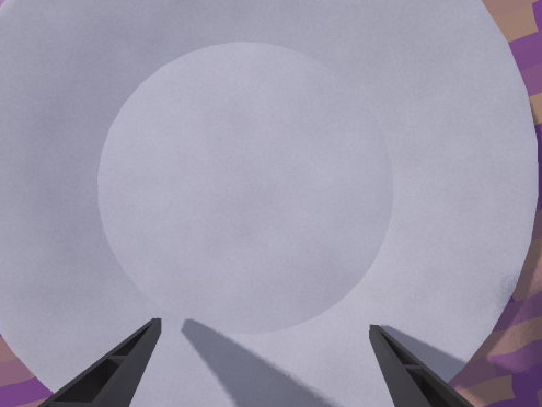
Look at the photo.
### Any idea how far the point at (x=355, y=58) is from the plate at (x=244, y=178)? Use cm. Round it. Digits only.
5

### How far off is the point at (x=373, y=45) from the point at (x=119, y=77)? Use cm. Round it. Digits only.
8

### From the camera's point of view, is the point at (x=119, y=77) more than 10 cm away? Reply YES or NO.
YES

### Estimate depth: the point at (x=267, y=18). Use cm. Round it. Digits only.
14

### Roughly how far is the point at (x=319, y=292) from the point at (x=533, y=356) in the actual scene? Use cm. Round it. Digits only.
8

